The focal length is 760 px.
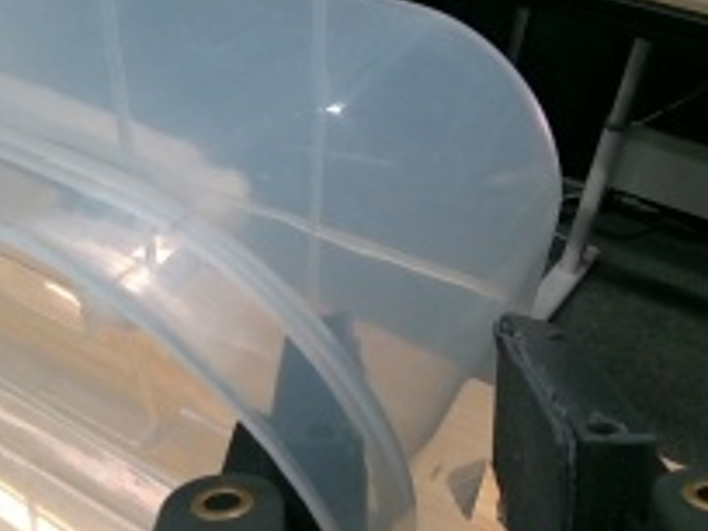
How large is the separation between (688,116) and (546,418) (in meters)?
1.85

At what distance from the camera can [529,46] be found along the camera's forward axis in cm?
201.7

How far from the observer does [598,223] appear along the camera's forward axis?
2.03 m

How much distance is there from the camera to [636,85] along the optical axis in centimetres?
151.3

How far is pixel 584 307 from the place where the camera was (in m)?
1.70

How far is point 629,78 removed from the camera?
151.3 cm

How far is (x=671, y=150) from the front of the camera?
5.166 feet

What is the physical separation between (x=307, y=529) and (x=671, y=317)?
5.843ft

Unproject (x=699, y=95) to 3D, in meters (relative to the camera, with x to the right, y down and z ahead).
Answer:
(0.769, -0.376, 1.697)

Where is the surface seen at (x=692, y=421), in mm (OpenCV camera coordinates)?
(653, 302, 1424)

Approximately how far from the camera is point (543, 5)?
1.06 m

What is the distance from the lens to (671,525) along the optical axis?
63 millimetres

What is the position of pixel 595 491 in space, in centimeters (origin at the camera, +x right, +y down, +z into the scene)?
(2.3, 2.2, 7.1)

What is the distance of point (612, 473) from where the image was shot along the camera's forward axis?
0.232 feet

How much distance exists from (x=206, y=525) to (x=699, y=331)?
178.8 cm
